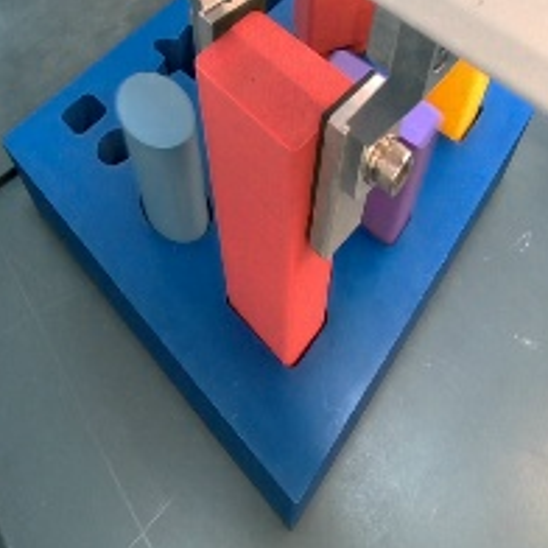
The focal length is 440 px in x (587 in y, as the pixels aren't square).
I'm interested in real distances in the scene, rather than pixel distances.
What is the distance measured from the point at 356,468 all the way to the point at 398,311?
0.064m

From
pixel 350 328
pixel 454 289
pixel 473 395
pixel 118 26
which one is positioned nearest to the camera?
pixel 350 328

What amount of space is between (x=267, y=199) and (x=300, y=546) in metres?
0.139

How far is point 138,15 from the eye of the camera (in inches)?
13.43

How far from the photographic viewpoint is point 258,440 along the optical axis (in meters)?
0.183

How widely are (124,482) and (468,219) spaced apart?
0.207 meters

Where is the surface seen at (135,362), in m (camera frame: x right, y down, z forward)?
(-0.079, 0.038, 0.247)

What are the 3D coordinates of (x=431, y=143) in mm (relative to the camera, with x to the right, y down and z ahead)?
(75, -46, 210)

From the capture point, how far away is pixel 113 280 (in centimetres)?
21.4

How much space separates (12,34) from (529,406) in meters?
0.371

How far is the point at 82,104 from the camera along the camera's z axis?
10.66 inches

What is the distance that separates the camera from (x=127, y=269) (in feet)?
0.706

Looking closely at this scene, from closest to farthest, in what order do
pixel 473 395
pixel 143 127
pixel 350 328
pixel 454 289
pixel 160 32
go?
pixel 143 127, pixel 350 328, pixel 473 395, pixel 454 289, pixel 160 32

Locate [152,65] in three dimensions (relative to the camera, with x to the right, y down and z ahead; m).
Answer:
(-0.080, -0.102, 0.281)

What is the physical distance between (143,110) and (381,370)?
0.140 meters

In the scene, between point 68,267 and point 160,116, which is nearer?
point 160,116

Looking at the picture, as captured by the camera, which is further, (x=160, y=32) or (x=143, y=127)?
(x=160, y=32)

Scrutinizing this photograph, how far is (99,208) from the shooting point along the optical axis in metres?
0.231

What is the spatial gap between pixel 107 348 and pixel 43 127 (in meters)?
0.108

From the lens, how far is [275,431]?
0.607ft

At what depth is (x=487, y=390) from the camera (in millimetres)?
243

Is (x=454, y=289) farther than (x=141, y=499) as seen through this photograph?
Yes

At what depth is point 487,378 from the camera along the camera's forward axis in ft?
0.806
